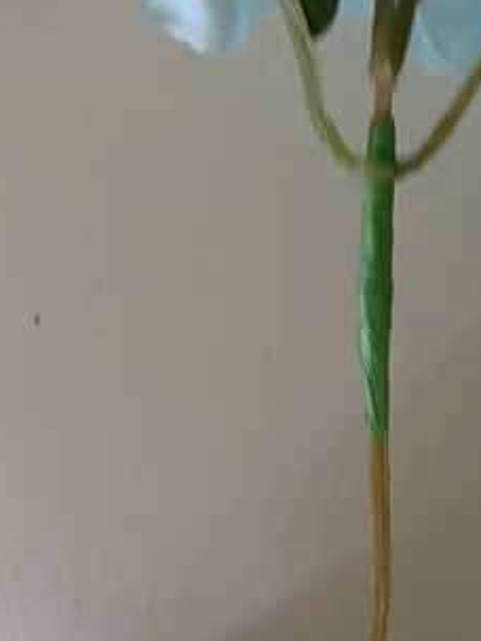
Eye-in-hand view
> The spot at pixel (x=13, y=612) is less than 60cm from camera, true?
yes
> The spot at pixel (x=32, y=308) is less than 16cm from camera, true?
no
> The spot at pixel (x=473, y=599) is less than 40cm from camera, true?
yes
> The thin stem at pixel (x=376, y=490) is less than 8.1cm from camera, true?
no
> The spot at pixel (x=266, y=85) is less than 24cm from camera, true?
yes
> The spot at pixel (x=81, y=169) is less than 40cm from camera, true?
yes
